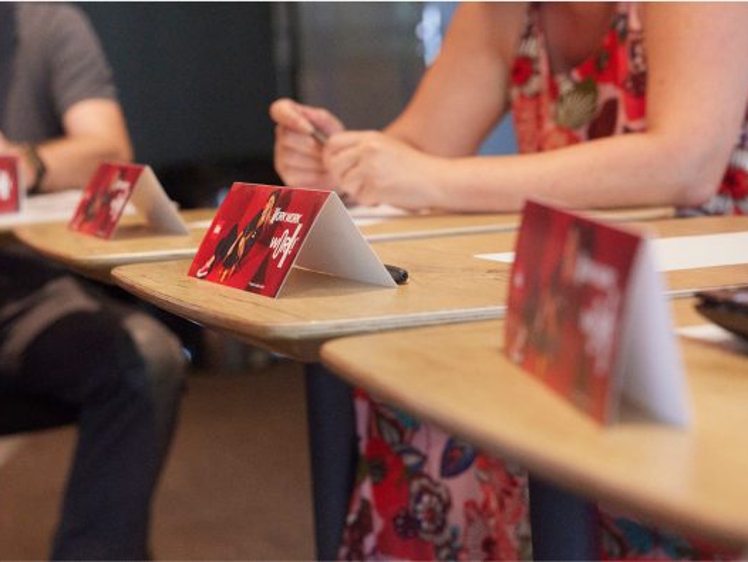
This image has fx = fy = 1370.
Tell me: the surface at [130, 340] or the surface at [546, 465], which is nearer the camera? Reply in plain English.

Should be the surface at [546, 465].

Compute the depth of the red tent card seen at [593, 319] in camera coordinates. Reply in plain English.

Depth: 81.4 cm.

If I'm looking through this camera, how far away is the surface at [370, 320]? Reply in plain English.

Looks like 93.7 cm.

